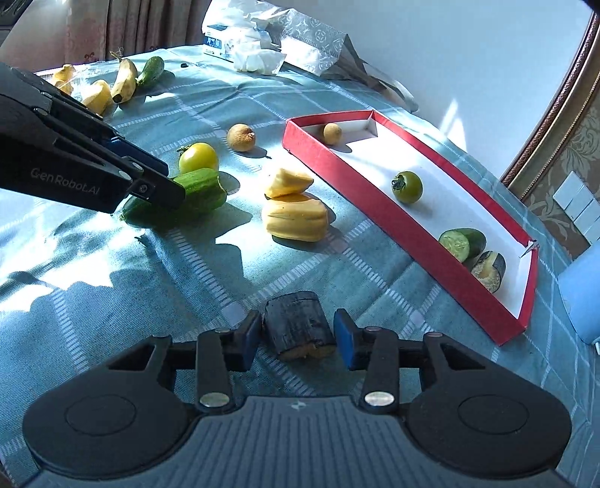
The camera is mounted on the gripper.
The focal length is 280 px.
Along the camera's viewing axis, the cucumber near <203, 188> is 19 centimeters out.
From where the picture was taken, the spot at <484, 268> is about 22 centimeters away.
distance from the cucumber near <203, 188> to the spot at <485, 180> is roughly 51 centimeters
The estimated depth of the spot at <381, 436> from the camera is 4 centimeters.
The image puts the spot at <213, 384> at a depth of 6 centimeters.
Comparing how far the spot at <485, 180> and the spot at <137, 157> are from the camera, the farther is the spot at <485, 180>.
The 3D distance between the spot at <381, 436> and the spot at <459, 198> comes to 37 centimeters.
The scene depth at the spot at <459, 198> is 34 centimeters.
